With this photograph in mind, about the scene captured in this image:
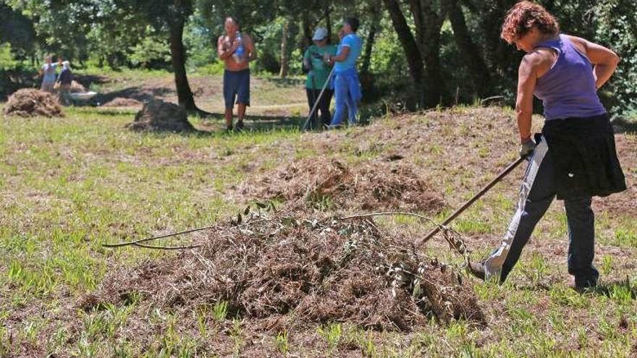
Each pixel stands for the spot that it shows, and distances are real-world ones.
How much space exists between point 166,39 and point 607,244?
18834mm

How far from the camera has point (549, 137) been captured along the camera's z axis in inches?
215

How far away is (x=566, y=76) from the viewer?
5.39m

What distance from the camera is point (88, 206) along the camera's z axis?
7.93 metres

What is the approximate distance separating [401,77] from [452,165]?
1272 cm

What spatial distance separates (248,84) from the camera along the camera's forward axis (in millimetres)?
14461

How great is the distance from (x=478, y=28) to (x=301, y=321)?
13.6 meters

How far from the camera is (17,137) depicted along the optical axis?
12.2 m

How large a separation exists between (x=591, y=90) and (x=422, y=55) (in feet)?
42.6

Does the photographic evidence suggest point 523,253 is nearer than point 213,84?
Yes

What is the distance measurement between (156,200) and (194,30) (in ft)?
103

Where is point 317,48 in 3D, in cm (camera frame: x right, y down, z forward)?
(-2, -211, 1441)

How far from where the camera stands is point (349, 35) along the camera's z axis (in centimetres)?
1319

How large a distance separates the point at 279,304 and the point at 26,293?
4.98ft

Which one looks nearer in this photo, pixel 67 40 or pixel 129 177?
pixel 129 177

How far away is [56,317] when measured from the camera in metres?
4.80

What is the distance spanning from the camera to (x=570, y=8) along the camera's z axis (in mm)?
15602

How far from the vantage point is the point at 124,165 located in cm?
1049

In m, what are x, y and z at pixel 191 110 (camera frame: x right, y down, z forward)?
(-3.11, -1.68, 21.78)

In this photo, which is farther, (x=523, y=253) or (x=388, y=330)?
(x=523, y=253)

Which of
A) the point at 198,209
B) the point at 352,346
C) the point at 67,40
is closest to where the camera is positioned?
the point at 352,346

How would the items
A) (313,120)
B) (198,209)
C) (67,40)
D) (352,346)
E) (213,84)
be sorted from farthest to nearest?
1. (213,84)
2. (67,40)
3. (313,120)
4. (198,209)
5. (352,346)

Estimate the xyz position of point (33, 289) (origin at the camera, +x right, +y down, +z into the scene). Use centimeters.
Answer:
(-168, 65, 525)
